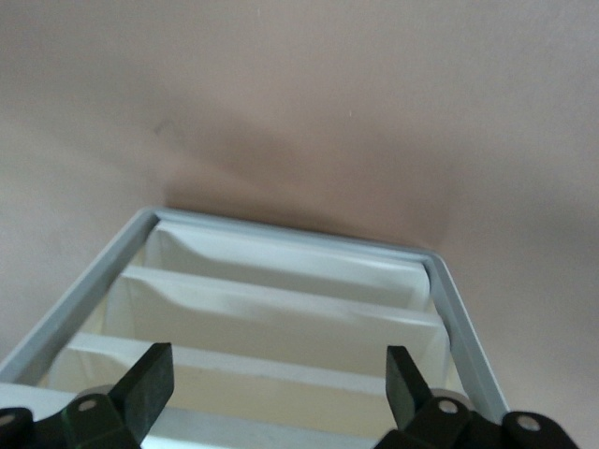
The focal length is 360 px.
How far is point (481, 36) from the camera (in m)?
0.248
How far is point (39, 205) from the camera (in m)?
0.362
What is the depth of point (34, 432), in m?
0.099
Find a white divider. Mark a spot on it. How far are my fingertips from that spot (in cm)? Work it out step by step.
Where the fingertips would meet: at (279, 365), depth ≈ 16.4 cm
White divider: at (211, 253), depth ≈ 34.0 cm
Forward = object depth - fingertip depth = 34.0 - 16.4 = 17.6 cm
Right of the fingertips ≈ -7.5 cm
Down from the fingertips ≈ -3.9 cm
Total distance = √(forward² + right² + down²) = √(17.6² + (-7.5)² + (-3.9)²) = 19.5 cm
